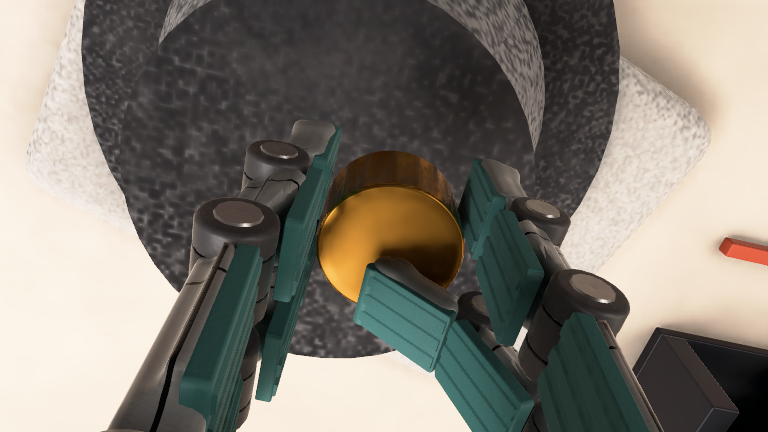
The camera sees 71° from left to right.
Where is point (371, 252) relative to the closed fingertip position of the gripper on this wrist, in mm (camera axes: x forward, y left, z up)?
(3, 5, -2)

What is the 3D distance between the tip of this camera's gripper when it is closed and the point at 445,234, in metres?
0.016

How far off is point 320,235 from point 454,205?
39 mm

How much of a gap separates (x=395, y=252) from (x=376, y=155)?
0.031m

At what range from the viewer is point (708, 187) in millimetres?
462

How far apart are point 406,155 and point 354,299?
4.6 cm

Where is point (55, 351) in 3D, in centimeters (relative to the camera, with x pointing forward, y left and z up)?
(55.1, 33.8, -13.9)

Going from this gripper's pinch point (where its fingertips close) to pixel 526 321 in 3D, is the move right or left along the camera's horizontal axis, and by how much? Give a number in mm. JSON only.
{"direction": "right", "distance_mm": 29}

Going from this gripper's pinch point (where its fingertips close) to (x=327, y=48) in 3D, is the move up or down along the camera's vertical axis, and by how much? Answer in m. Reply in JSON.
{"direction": "up", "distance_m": 0.073}

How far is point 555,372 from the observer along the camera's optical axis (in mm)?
94

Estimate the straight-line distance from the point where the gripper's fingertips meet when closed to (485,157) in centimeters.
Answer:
9.4

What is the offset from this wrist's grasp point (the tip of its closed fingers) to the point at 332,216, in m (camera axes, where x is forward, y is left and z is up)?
(-0.002, 0.016, 0.008)

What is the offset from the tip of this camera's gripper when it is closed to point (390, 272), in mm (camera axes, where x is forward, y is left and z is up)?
(-6, 0, -7)

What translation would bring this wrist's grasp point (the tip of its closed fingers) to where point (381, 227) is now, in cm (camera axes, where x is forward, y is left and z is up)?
(-0.1, 0.2, 0.5)

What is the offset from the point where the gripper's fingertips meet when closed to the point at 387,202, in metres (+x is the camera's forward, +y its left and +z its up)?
(-0.004, 0.001, 0.012)

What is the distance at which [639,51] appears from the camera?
41.3 centimetres

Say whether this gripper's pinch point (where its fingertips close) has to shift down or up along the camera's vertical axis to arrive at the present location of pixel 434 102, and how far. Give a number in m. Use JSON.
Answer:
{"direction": "up", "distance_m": 0.054}

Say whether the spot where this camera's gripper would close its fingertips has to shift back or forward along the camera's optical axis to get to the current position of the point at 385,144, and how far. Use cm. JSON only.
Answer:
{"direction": "forward", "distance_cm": 7.6}

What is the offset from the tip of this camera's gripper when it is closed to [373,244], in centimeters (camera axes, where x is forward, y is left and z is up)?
(0.2, 0.5, 0.0)

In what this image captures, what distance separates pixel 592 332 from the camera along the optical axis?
89 mm
